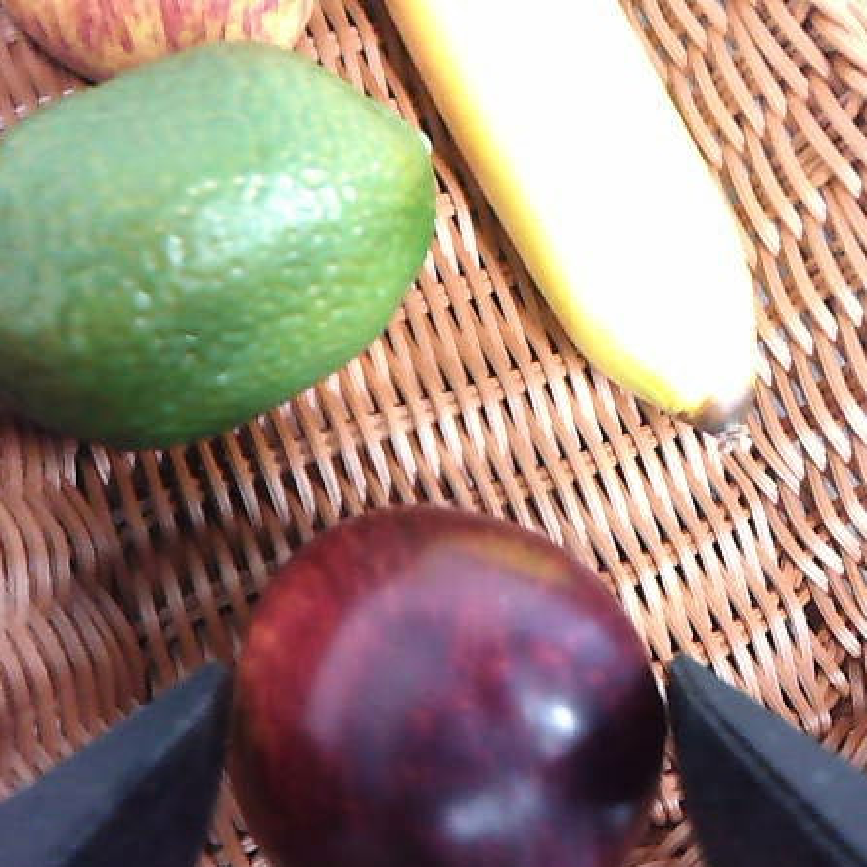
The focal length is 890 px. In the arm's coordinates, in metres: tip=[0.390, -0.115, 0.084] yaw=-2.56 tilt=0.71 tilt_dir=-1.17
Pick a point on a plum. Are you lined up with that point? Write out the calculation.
Plum: at (447, 715)
Where the gripper would land, going straight down: (458, 684)
Gap right in the picture: about -0.003 m
Gap up in the picture: about -0.005 m
Picture right, in the arm's axes = (cos(yaw), sin(yaw)) = (cos(-2.56), sin(-2.56)) = (-0.836, -0.549)
Picture up, in the arm's axes = (-sin(yaw), cos(yaw)) = (0.549, -0.836)
Move = gap right * picture right + gap up * picture up = -0.003 * (-0.836, -0.549) + (-0.005) * (0.549, -0.836) = (0.000, 0.006) m
Goal = tip + move = (0.390, -0.115) + (0.000, 0.006) = (0.390, -0.109) m
Distance to move = sqrt(0.000^2 + 0.006^2) = 0.006 m
Lined up (within 0.02 m)? 0.006 < 0.02, so yes
